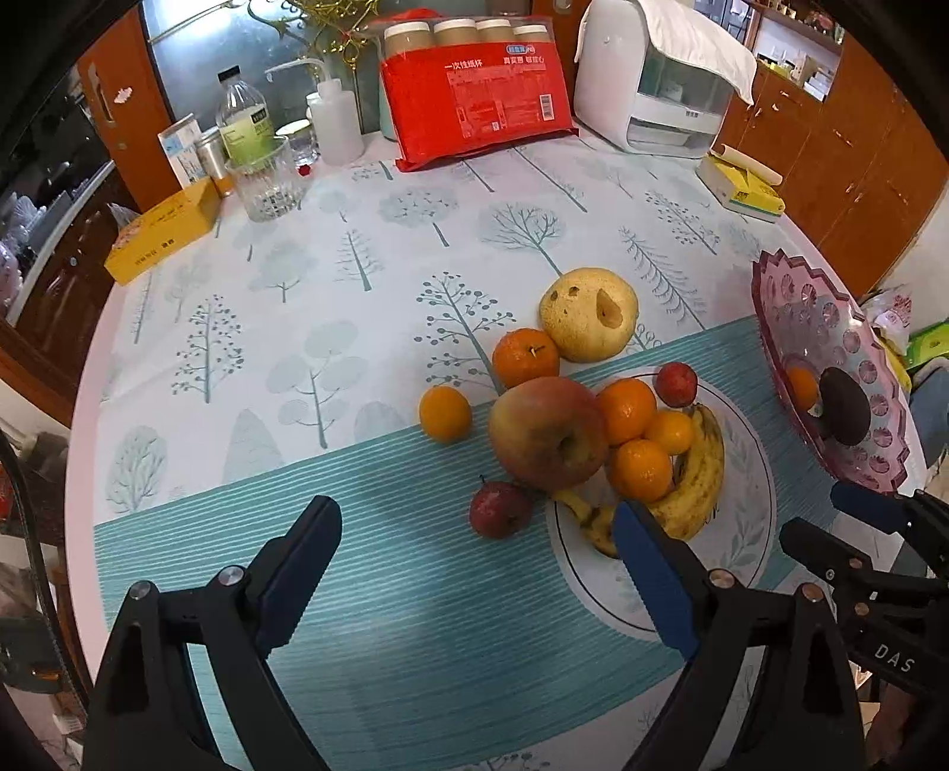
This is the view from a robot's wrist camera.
Would pushing the yellow fruit at 670,429 to the left, as seen from the camera, move it toward the small dark red fruit at 502,507?
[A] yes [B] no
A
In a pixel editor, which arrow, right or left, would you hold to drag a marker placed on the small dark red fruit at 502,507 over to the yellow fruit at 670,429?
[A] left [B] right
B
